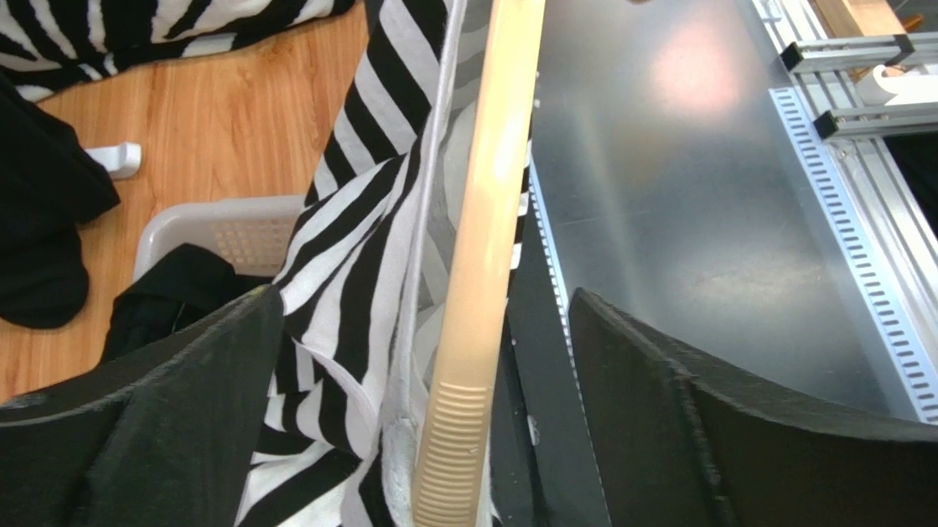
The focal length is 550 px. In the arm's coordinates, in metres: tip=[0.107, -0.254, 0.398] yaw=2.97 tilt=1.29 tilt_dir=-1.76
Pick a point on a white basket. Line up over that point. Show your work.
White basket: pixel (199, 229)
Spot straight below the gripper: (405, 426)
Error right in the image ≈ -0.181 m
Error up in the image ≈ 0.149 m
Image right, in the arm's axes = (cos(yaw), sin(yaw)) = (cos(2.97), sin(2.97)) = (-0.985, 0.171)
Image up, in the arm's axes = (-sin(yaw), cos(yaw)) = (-0.171, -0.985)
Move = error right × image right + error up × image up = -0.181 × (-0.985, 0.171) + 0.149 × (-0.171, -0.985) = (0.153, -0.178) m
Target = tip + move = (0.107, -0.254) + (0.153, -0.178) = (0.260, -0.432) m
Length of the move = √(0.153² + (-0.178)²) = 0.235 m
Lined up before the move (within 0.02 m)? 0.235 ≥ 0.02, so no
